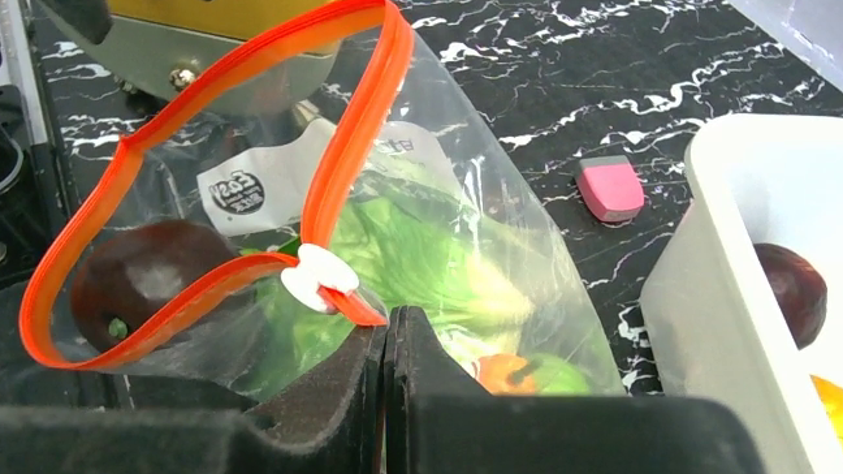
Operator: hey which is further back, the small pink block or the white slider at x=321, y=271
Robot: the small pink block
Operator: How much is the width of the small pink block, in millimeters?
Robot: around 46 mm
